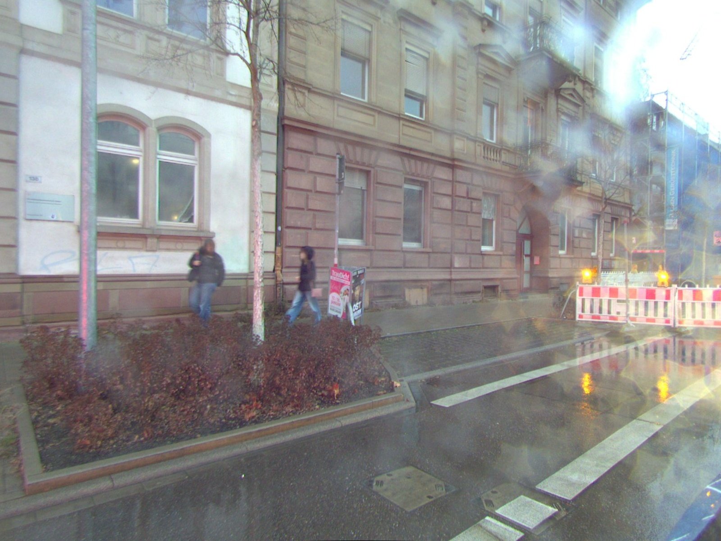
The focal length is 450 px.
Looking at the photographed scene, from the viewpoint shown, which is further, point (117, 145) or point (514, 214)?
point (514, 214)

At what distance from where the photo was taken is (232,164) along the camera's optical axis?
932 centimetres

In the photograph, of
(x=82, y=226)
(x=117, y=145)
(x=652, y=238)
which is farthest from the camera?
(x=652, y=238)

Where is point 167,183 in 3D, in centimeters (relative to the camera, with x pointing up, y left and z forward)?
(164, 378, 876)

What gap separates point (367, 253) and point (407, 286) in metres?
1.75

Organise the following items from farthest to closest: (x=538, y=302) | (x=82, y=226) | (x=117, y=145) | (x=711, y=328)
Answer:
(x=538, y=302) → (x=711, y=328) → (x=117, y=145) → (x=82, y=226)

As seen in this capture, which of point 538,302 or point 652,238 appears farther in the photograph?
point 652,238

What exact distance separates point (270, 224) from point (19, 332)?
189 inches

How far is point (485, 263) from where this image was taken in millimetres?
14906

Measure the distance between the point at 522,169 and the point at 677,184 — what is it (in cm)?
1145

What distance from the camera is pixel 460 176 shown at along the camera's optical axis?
13913 mm

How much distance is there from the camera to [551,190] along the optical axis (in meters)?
17.5

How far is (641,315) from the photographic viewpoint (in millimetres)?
11030

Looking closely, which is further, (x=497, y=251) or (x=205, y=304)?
(x=497, y=251)

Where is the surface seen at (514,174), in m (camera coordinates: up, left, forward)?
(3.25, -5.43, 15.66)

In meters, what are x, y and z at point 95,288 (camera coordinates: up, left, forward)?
(-0.30, 4.62, 7.82)

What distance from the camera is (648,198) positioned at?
24709 millimetres

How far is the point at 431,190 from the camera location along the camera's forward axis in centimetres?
1330

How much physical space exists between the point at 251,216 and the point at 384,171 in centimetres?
404

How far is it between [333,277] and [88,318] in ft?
14.0

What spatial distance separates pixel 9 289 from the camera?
7.04m

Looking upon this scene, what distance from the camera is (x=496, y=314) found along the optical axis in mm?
11739

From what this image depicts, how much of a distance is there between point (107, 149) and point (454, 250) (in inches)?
379
